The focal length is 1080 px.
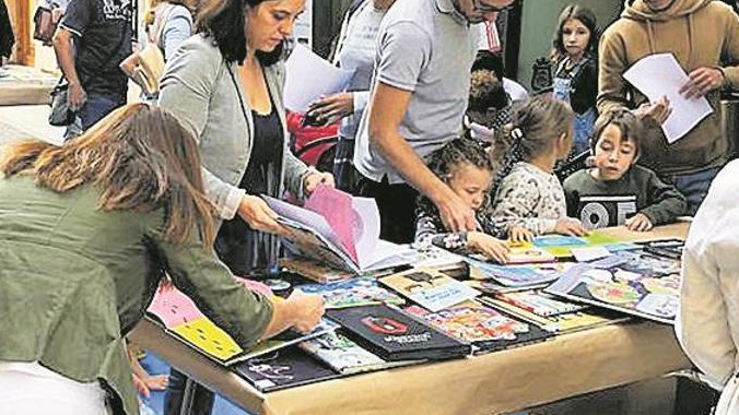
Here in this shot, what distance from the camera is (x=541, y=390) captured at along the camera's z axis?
189 cm

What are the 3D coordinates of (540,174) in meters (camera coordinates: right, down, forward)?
(0.44, -0.09, 2.77)

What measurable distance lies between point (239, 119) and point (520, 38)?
379 centimetres

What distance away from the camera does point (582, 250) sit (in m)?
2.42

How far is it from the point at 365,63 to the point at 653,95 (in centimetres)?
89

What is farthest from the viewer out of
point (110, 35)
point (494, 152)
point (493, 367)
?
point (110, 35)

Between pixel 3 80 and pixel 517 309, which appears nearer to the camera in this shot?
pixel 517 309

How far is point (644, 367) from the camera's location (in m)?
2.06

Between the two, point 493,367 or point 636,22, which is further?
point 636,22

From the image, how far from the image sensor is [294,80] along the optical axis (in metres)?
3.26

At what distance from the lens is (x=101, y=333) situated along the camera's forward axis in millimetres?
1592

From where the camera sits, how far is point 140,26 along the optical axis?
7.47 metres

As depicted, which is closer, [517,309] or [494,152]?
[517,309]

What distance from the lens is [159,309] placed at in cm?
195

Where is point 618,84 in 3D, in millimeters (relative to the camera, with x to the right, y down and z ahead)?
(756, -374, 3265)

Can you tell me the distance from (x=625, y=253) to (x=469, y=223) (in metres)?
0.36

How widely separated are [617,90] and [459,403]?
1.74 m

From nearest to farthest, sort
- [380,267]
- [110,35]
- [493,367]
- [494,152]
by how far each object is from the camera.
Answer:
[493,367], [380,267], [494,152], [110,35]

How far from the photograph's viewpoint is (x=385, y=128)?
96.6 inches

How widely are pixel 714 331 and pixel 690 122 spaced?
1.59m

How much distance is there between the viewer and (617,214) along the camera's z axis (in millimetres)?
2894

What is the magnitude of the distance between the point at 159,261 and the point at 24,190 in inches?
8.7

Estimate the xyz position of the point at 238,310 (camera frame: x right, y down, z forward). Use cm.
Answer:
(-20, 16, 166)
